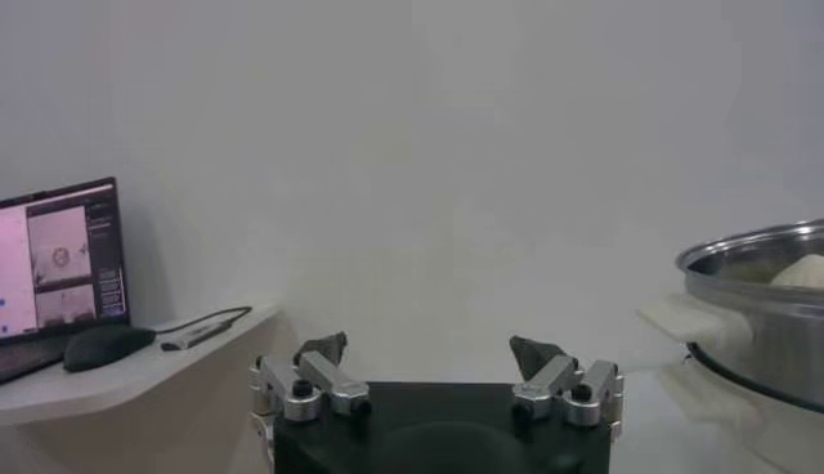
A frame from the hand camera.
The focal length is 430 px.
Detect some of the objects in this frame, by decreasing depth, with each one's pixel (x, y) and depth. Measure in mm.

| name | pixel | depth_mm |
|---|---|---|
| laptop | [62, 265] | 679 |
| black computer mouse | [102, 345] | 482 |
| silver metal steamer pot | [780, 353] | 260 |

